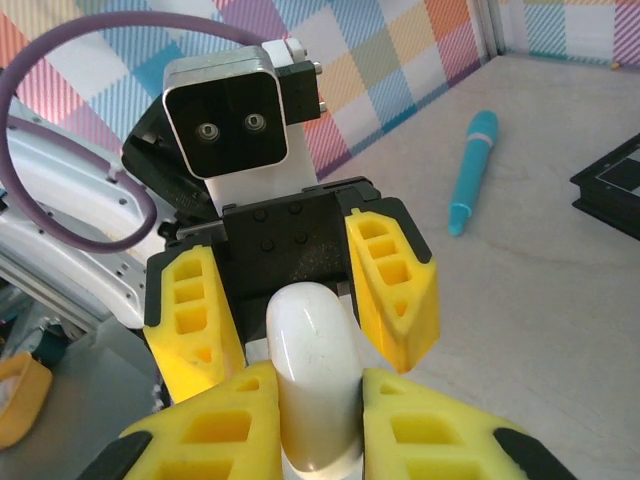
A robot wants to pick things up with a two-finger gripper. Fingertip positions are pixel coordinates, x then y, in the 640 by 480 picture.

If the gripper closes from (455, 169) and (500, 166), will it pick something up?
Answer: Yes

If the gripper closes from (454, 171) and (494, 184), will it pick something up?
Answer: Yes

